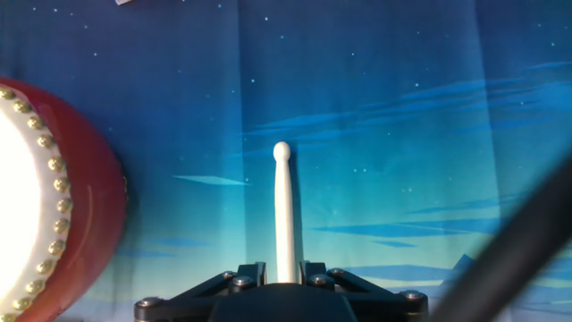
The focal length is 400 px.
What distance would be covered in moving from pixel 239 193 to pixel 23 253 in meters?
0.16

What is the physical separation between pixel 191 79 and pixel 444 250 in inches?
10.56

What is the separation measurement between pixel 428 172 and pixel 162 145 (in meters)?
0.24

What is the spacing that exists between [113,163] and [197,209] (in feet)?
0.26

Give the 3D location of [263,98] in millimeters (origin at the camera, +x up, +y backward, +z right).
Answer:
(52, -361, -23)

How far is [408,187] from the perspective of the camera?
355mm

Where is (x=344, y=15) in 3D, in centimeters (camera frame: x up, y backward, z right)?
(13.0, -37.1, 5.1)

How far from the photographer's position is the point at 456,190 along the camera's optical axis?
0.35 meters

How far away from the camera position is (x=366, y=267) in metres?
0.35

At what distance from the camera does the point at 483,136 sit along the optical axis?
0.36 meters

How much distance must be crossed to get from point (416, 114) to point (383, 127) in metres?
0.03

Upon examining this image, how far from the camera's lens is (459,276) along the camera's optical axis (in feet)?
1.14

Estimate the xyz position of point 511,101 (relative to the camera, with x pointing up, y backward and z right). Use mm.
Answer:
(50, -364, 200)

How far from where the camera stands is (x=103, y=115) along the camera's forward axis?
1.175 ft

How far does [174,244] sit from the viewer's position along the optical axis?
347 millimetres

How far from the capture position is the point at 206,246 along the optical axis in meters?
0.35

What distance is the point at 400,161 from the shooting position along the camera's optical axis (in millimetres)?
357

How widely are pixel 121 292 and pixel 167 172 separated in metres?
0.11
